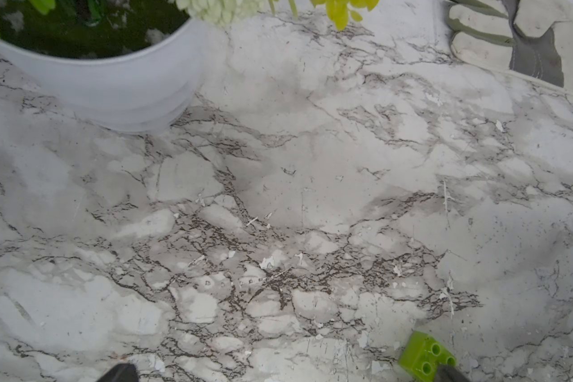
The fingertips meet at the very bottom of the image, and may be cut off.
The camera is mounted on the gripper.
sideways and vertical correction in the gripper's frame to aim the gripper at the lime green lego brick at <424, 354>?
It's 11.6 centimetres right and 12.1 centimetres down in the gripper's frame.
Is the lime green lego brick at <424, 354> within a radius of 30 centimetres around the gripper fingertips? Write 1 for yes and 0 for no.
1
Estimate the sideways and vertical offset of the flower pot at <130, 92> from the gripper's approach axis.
The sideways and vertical offset from the gripper's axis to the flower pot at <130, 92> is 8.1 centimetres left and 6.5 centimetres up.
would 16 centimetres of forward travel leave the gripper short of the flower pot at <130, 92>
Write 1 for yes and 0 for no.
0
